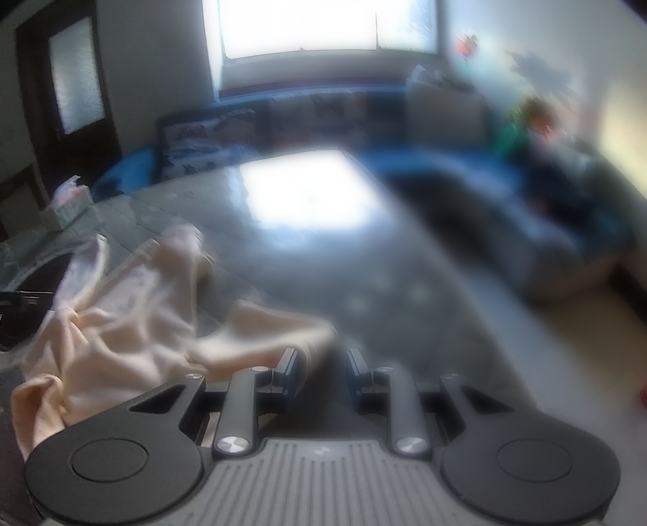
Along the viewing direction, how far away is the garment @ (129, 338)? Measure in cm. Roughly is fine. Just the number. 20
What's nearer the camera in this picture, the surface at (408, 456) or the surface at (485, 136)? surface at (408, 456)
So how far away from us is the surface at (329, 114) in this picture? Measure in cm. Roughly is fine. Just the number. 178
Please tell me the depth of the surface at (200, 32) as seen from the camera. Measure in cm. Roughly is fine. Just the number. 148
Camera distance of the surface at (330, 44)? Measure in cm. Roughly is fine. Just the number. 229
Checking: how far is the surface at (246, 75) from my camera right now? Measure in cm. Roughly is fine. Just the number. 220
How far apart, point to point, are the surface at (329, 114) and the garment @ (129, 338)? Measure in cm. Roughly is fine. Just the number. 188
